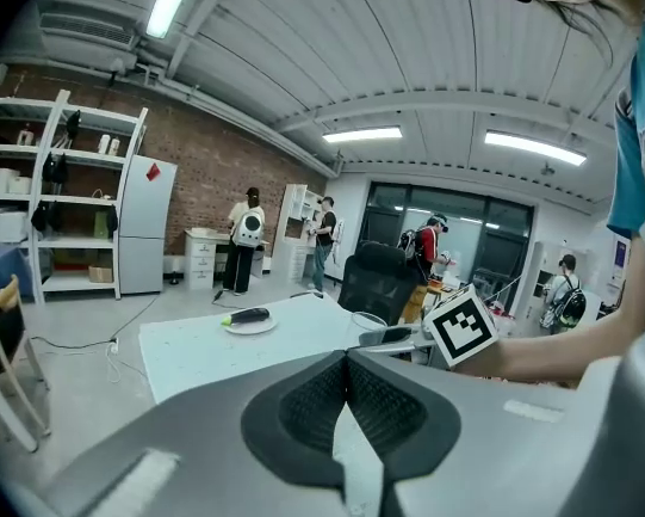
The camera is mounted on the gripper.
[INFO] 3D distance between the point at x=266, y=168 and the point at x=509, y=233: 4.82 metres
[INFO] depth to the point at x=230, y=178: 2.71 metres
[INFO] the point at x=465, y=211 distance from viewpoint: 2.90 metres
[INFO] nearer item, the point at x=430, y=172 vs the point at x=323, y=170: the point at x=430, y=172
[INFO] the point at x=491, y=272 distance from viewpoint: 2.58 metres
